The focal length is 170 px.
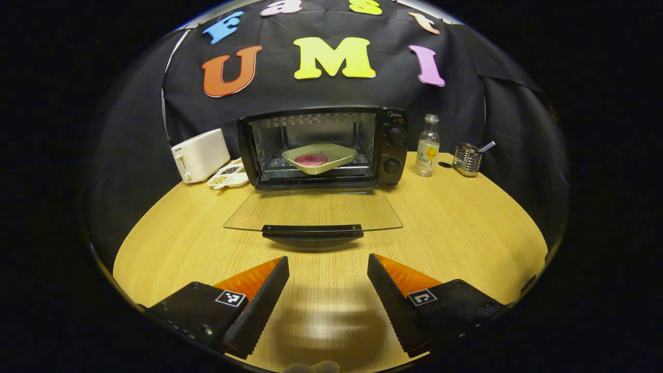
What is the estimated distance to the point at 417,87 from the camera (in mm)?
533

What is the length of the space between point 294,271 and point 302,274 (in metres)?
0.012

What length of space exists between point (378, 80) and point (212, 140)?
2.331 feet

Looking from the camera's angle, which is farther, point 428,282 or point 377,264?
point 377,264

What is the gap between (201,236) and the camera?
0.778 feet

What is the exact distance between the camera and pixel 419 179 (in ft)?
1.289

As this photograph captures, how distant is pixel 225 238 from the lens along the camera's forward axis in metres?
0.241

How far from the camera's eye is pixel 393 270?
0.362 feet

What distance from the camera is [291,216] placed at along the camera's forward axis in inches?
11.62

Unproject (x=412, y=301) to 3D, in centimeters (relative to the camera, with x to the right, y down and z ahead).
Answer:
(4.5, 6.8, 6.1)

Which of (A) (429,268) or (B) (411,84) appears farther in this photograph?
(B) (411,84)

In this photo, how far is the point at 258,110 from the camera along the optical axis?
56.8 centimetres

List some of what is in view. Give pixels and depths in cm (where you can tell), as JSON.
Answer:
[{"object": "white toaster", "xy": [199, 154], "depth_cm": 39.9}, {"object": "dark lid", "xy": [444, 165], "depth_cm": 46.8}, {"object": "pale square plate", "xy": [319, 157], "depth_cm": 37.9}, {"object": "small clear bottle", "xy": [428, 146]}, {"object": "divided snack dish", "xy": [226, 173], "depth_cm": 46.4}, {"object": "wooden table", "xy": [466, 228], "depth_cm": 22.6}]

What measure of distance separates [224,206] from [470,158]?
0.689m

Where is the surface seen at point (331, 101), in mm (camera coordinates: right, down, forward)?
(5, -404, 579)

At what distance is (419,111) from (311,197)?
667 mm

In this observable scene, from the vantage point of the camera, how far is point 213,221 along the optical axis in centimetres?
28.0

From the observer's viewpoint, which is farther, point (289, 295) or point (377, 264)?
point (289, 295)
